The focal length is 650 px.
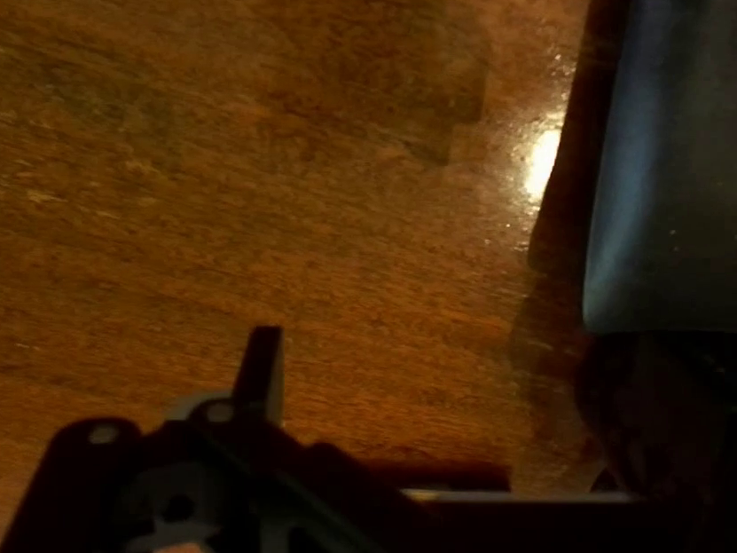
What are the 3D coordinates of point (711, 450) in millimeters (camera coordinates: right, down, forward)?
(67, 34, 131)

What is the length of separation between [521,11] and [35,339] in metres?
0.23

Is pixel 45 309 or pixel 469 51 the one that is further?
pixel 45 309

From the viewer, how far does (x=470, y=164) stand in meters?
0.25

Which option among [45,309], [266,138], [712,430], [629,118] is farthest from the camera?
[45,309]

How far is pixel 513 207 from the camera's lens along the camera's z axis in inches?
10.04

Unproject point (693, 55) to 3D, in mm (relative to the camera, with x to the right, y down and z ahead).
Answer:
(102, -69, 211)

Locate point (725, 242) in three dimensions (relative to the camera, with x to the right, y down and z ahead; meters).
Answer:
(0.122, -0.012, 0.231)

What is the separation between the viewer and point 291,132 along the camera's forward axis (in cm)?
23.8

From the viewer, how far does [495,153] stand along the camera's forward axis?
0.24 meters

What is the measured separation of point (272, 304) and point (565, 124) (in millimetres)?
133

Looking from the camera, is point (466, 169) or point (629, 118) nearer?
point (629, 118)

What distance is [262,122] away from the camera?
23.6 cm

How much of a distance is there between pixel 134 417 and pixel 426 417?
13.3 centimetres

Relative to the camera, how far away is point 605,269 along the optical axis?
23.1cm

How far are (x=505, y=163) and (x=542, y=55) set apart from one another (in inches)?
1.55

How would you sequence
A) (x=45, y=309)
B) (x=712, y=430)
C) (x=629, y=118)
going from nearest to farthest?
(x=712, y=430), (x=629, y=118), (x=45, y=309)

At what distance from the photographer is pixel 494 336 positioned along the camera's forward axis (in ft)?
0.92

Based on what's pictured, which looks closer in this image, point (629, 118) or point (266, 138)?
point (629, 118)

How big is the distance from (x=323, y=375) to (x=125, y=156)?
0.401 feet

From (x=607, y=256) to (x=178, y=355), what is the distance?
0.580 ft

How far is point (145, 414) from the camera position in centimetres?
29.1

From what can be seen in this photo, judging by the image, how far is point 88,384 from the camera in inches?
11.13
